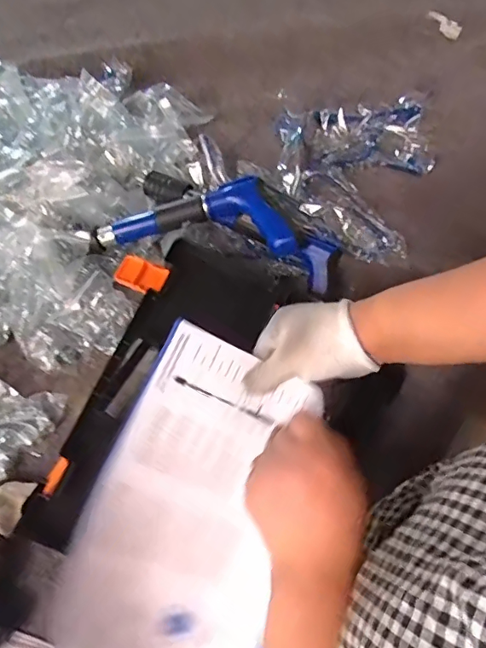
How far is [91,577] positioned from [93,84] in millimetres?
633

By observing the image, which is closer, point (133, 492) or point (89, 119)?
point (133, 492)

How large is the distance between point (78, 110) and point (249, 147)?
25.6cm

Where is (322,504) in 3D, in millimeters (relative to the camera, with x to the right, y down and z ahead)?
(51, 116, 320)

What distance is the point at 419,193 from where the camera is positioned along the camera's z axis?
71.5cm

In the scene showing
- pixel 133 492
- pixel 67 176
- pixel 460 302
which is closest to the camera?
pixel 460 302

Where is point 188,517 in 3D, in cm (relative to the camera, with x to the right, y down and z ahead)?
(-4.6, 16.3, 41.9)

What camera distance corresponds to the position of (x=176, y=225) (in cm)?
61.8

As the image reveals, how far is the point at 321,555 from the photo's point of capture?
1.019 ft

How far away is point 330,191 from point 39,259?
388 mm

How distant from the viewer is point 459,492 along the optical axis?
10.58 inches

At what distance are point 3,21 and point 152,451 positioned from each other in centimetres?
93.5

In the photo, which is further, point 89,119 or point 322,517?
point 89,119

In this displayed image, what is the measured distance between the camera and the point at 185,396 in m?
0.418

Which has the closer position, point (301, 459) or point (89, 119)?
point (301, 459)

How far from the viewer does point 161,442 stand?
415mm

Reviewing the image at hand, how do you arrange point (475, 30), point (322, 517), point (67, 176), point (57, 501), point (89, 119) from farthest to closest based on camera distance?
point (475, 30) → point (89, 119) → point (67, 176) → point (57, 501) → point (322, 517)

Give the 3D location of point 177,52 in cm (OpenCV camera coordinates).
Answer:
(-10.8, -45.1, 82.5)

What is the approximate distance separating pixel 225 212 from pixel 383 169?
26.5 cm

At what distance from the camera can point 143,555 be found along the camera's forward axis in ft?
1.327

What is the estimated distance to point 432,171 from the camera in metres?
0.714

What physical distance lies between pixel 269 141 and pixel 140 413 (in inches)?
20.68

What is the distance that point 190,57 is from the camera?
0.821 meters
